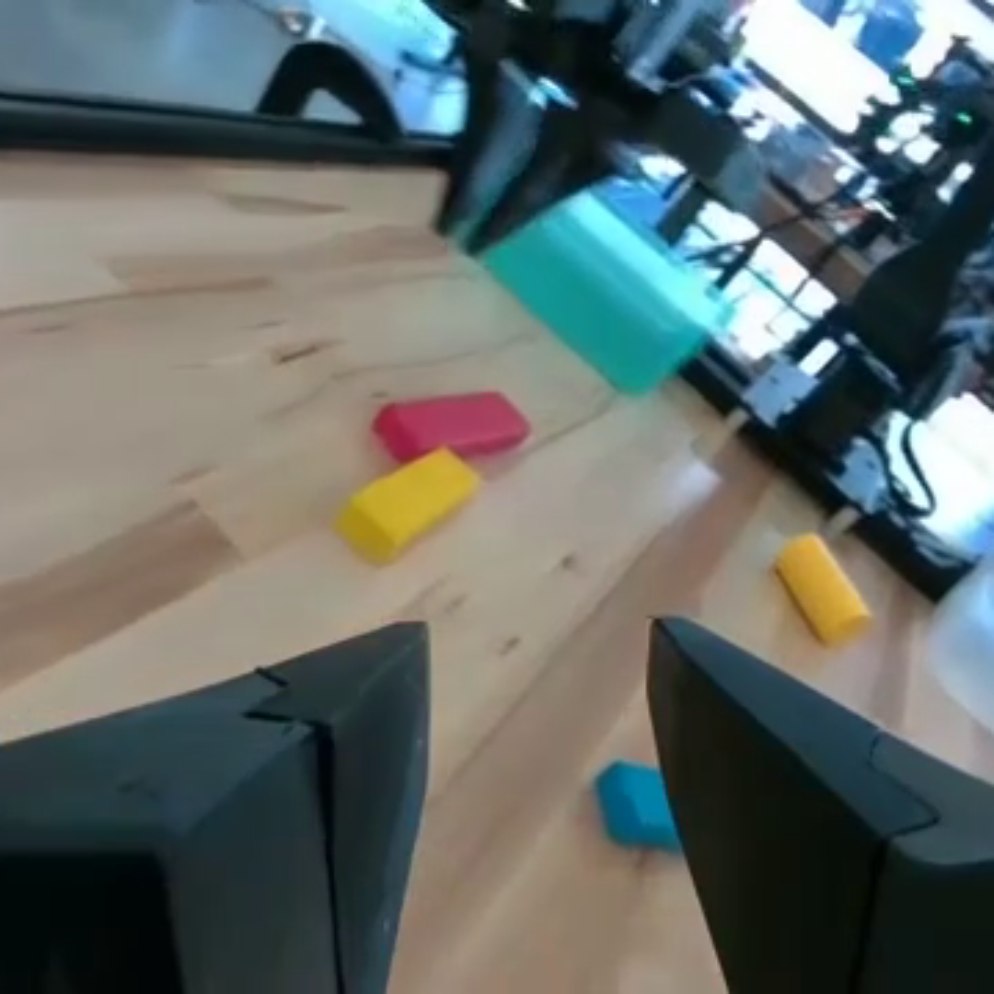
[request] Suppose something hits the blue block at 628,785 on the side next to the red block at 468,423. Does the blue block at 628,785 move left or right in the image?
[reply] right
[request] If the red block at 468,423 should be pushed away from the blue block at 628,785, do the fingers go on its left or right side in the camera image?
[reply] right
